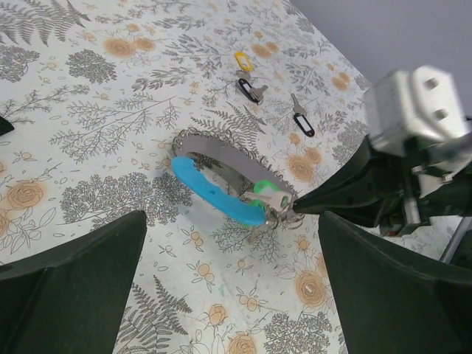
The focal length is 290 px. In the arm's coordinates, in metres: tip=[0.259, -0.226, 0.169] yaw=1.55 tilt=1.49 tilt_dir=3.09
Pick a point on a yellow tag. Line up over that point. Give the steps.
Yellow tag: at (245, 63)
Spot straight below the gripper: (169, 287)
Error right in the picture ≈ 0.077 m
Error up in the picture ≈ 0.382 m
Picture right, in the arm's axes = (cos(yaw), sin(yaw)) = (cos(1.55), sin(1.55)) = (0.021, 1.000)
Picture up, in the arm's axes = (-sin(yaw), cos(yaw)) = (-1.000, 0.021)
Move = error right × picture right + error up × picture up = 0.077 × (0.021, 1.000) + 0.382 × (-1.000, 0.021) = (-0.380, 0.085) m
Target = tip + move = (0.259, -0.226) + (-0.380, 0.085) = (-0.121, -0.141) m
Length of the move = √((-0.380)² + 0.085²) = 0.389 m
Lined up to begin with (within 0.02 m)? 0.389 ≥ 0.02, so no
